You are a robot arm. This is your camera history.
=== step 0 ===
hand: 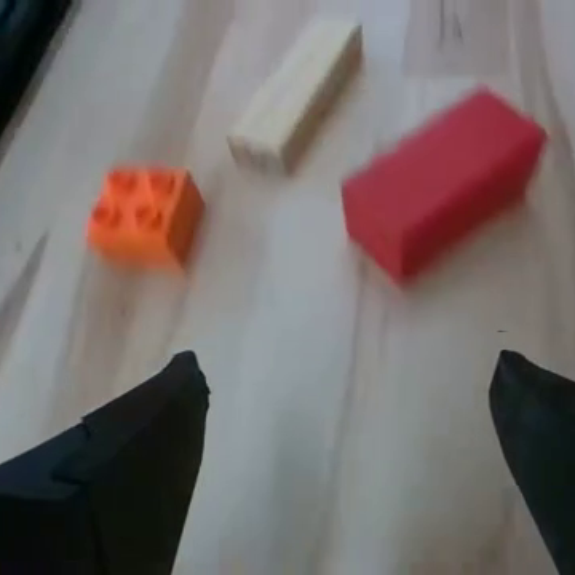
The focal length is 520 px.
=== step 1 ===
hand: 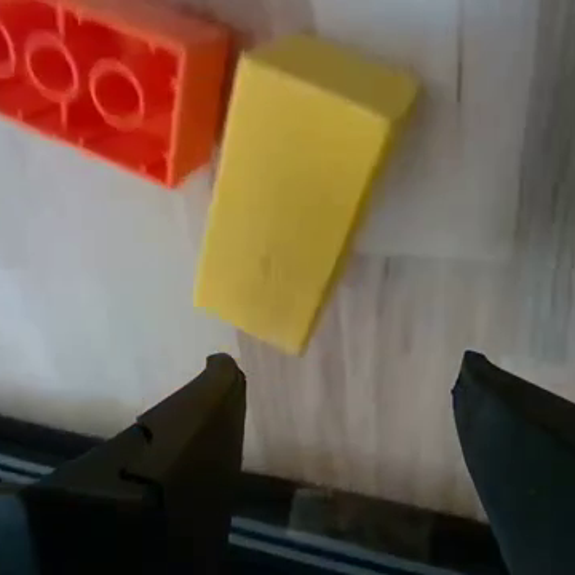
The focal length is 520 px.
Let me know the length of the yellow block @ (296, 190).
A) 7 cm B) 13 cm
A
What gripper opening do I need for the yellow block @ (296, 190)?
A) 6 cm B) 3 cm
B
